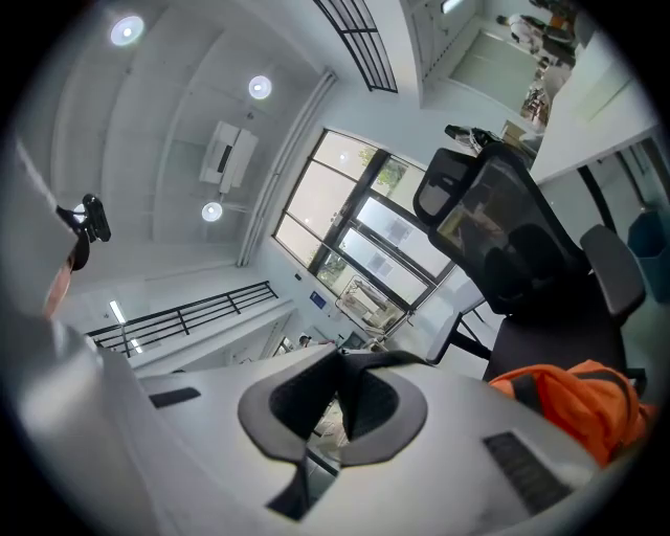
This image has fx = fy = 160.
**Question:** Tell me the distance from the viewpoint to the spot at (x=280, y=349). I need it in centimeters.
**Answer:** 558.5

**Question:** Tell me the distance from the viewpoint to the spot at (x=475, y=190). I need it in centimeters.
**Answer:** 44.2

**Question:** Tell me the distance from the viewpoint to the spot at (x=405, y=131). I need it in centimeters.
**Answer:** 244.4

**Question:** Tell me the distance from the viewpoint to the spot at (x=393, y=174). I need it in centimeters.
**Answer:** 305.5

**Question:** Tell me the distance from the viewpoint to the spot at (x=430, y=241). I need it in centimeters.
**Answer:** 73.3

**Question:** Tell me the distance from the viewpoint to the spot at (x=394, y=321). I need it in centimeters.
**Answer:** 342.8

